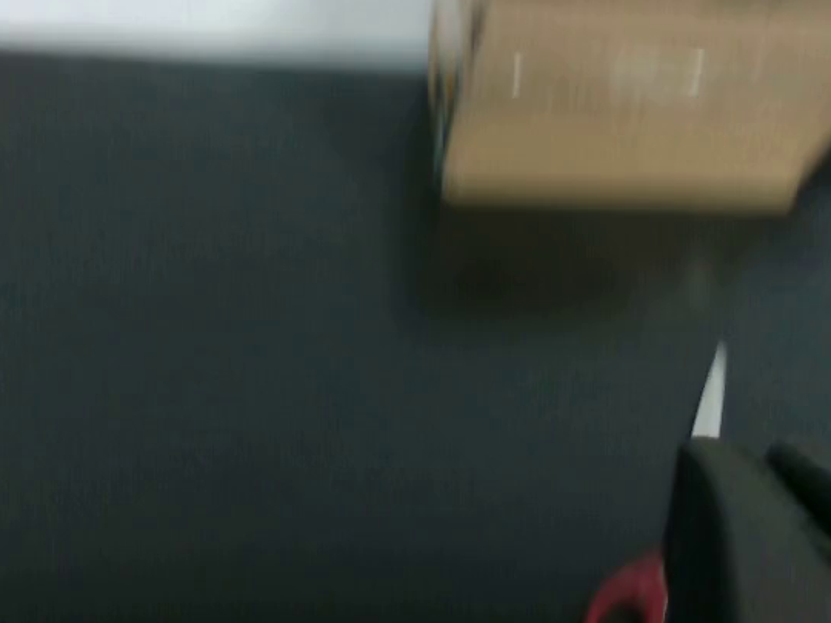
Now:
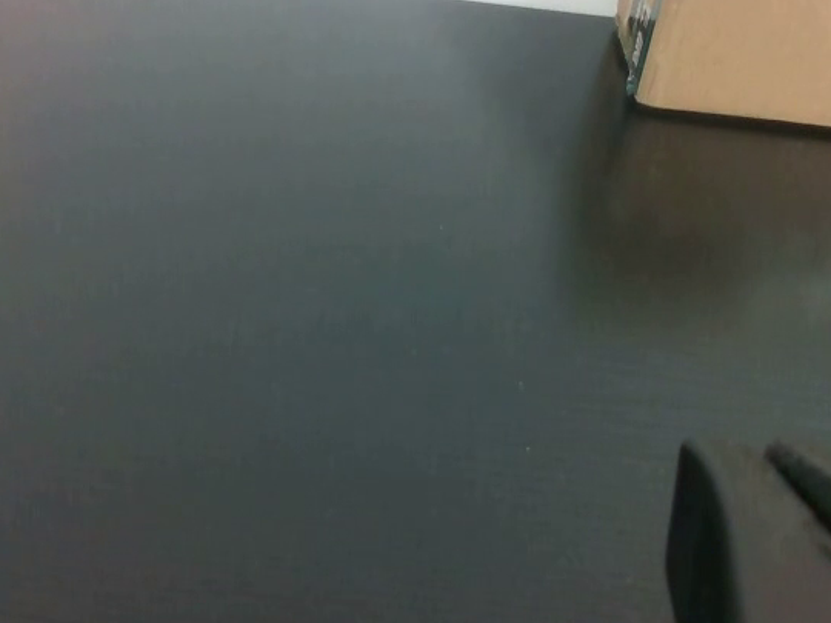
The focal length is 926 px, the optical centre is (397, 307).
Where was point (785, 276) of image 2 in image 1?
[583, 402]
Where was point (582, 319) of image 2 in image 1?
[409, 488]
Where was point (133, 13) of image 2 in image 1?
out of view
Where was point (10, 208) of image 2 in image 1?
out of view
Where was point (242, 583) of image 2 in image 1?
out of view
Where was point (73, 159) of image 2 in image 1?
out of view
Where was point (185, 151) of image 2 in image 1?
[22, 324]
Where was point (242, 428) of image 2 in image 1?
out of view
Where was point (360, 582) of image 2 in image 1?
out of view
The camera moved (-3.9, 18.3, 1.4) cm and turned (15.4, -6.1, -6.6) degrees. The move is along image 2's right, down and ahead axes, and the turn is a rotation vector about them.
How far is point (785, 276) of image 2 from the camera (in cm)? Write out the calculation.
Match in image 1: (583, 402)
Lens distortion: small
Without the rotation = (583, 402) rotated by (-15.4, 6.1, 6.6) degrees = (677, 703)
Disparity in y = 703 - 276 = 427 px
Pixels from centre = 703 - 307 = 396 px
Depth = (focal length * move down - pixels from centre * move ahead) / disparity = (926 * 18.3 - 396 * 1.4) / 427 = (16945.8 - 554.4) / 427 = 16391.4 / 427 = 38.4 cm
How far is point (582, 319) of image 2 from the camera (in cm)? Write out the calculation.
Match in image 1: (409, 488)
Lens distortion: small
Without the rotation = (409, 488) rotated by (-15.4, 6.1, 6.6) degrees = (476, 776)
Disparity in y = 776 - 319 = 457 px
Pixels from centre = 776 - 307 = 469 px
Depth = (focal length * move down - pixels from centre * move ahead) / disparity = (926 * 18.3 - 469 * 1.4) / 457 = (16945.8 - 656.6) / 457 = 16289.2 / 457 = 35.6 cm
